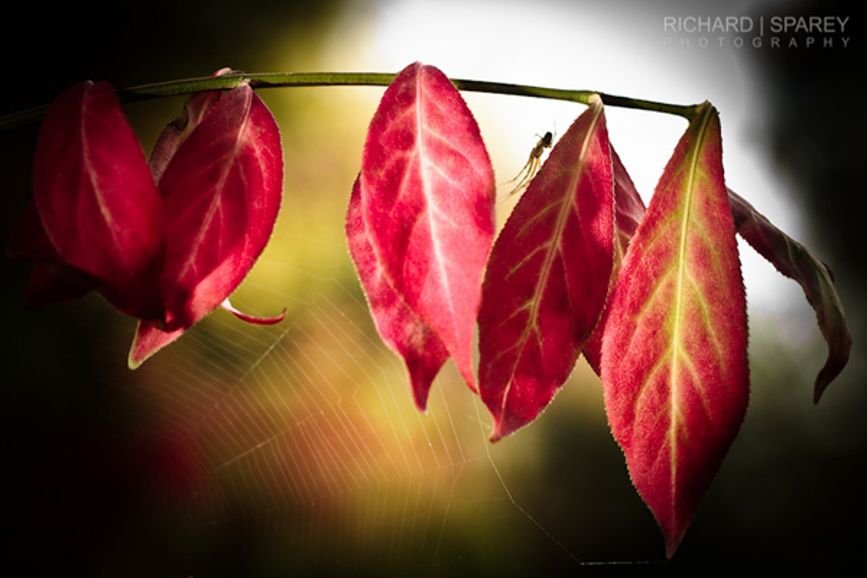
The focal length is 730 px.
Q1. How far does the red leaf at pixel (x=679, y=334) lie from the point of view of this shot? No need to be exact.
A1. 9 centimetres

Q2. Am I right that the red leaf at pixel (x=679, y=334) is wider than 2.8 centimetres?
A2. No

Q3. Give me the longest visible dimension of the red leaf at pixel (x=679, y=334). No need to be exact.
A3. 5 centimetres

